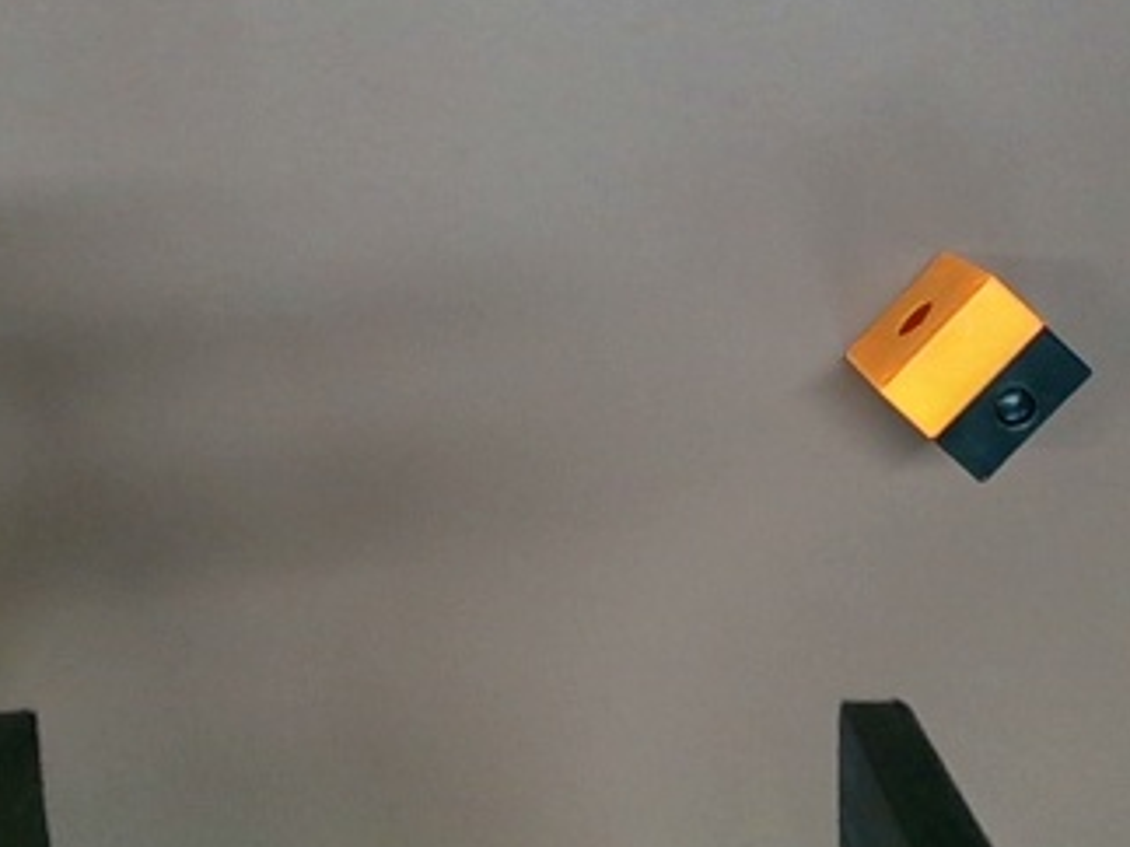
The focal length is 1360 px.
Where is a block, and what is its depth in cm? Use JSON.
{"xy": [960, 355], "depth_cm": 59.1}
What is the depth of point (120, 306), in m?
0.670
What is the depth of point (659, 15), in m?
0.644
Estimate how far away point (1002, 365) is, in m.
0.591
